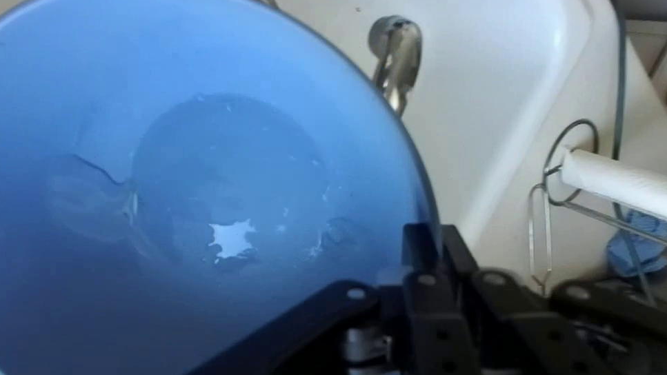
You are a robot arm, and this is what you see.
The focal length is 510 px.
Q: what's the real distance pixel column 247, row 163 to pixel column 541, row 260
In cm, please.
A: About 71.7 cm, straight-line.
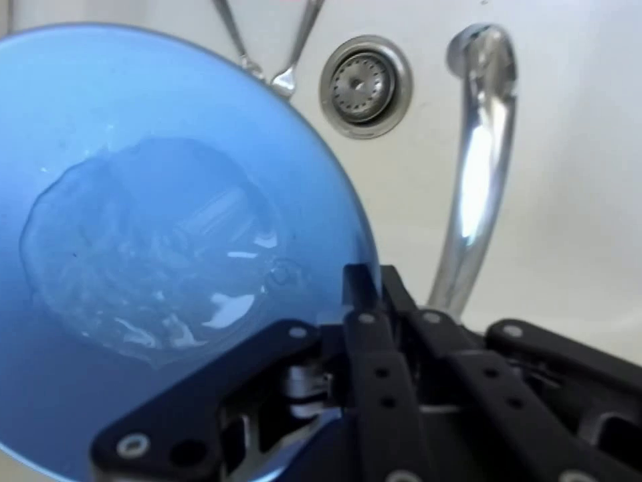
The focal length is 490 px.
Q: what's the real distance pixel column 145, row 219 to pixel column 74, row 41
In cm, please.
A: About 7.7 cm, straight-line.
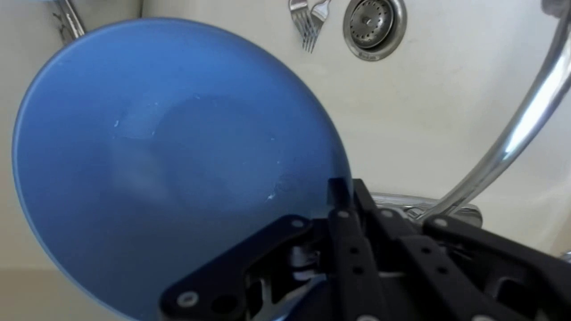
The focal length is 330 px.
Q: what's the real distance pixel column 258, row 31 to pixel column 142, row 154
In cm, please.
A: About 31.6 cm, straight-line.
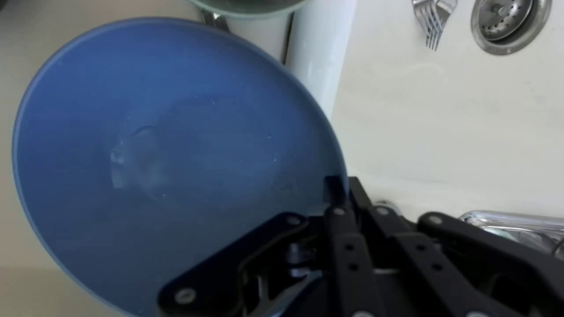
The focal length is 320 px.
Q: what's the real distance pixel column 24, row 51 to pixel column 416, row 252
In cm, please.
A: About 27.9 cm, straight-line.
